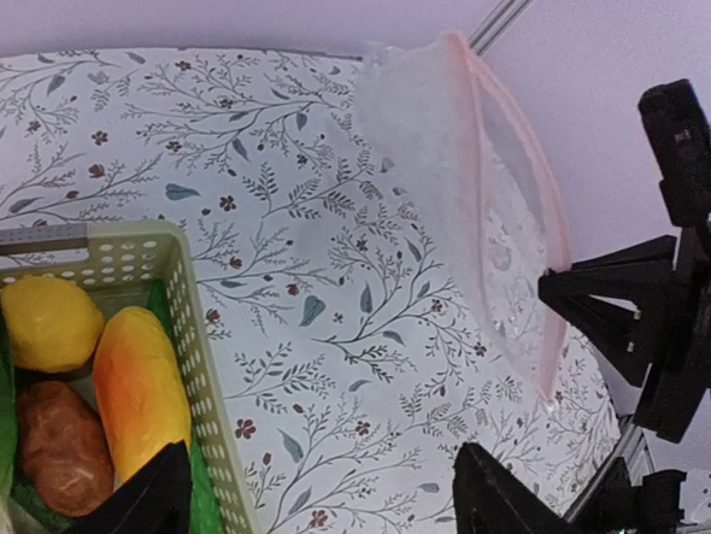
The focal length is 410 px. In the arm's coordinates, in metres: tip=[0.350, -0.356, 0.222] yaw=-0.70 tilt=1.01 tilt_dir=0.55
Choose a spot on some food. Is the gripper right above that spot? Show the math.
Food: pixel (64, 451)
Going straight down, the gripper lands at: (192, 455)
Error right in the image ~ -0.086 m
Error up in the image ~ -0.008 m
Image right, in the arm's axes = (cos(yaw), sin(yaw)) = (cos(-0.70), sin(-0.70)) = (0.765, -0.644)
Image up, in the arm's axes = (-sin(yaw), cos(yaw)) = (0.644, 0.765)
Move = error right * image right + error up * image up = -0.086 * (0.765, -0.644) + (-0.008) * (0.644, 0.765) = (-0.071, 0.049) m
Goal = tip + move = (0.350, -0.356) + (-0.071, 0.049) = (0.279, -0.307) m
Length of the move = sqrt((-0.071)**2 + 0.049**2) = 0.086 m
Lined up (within 0.02 m)? 0.086 >= 0.02, so no
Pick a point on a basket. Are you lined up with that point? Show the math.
Basket: pixel (134, 254)
Going straight down, the gripper lands at: (192, 455)
Error right in the image ~ -0.062 m
Error up in the image ~ 0.125 m
Image right, in the arm's axes = (cos(yaw), sin(yaw)) = (cos(-0.70), sin(-0.70)) = (0.765, -0.644)
Image up, in the arm's axes = (-sin(yaw), cos(yaw)) = (0.644, 0.765)
Move = error right * image right + error up * image up = -0.062 * (0.765, -0.644) + 0.125 * (0.644, 0.765) = (0.033, 0.136) m
Goal = tip + move = (0.350, -0.356) + (0.033, 0.136) = (0.383, -0.220) m
Length of the move = sqrt(0.033**2 + 0.136**2) = 0.140 m
Lined up (within 0.02 m)? 0.140 >= 0.02, so no
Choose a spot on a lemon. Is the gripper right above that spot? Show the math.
Lemon: pixel (53, 318)
Going straight down, the gripper lands at: (192, 455)
Error right in the image ~ -0.106 m
Error up in the image ~ 0.070 m
Image right, in the arm's axes = (cos(yaw), sin(yaw)) = (cos(-0.70), sin(-0.70)) = (0.765, -0.644)
Image up, in the arm's axes = (-sin(yaw), cos(yaw)) = (0.644, 0.765)
Move = error right * image right + error up * image up = -0.106 * (0.765, -0.644) + 0.070 * (0.644, 0.765) = (-0.036, 0.122) m
Goal = tip + move = (0.350, -0.356) + (-0.036, 0.122) = (0.314, -0.234) m
Length of the move = sqrt((-0.036)**2 + 0.122**2) = 0.127 m
Lined up (within 0.02 m)? 0.127 >= 0.02, so no
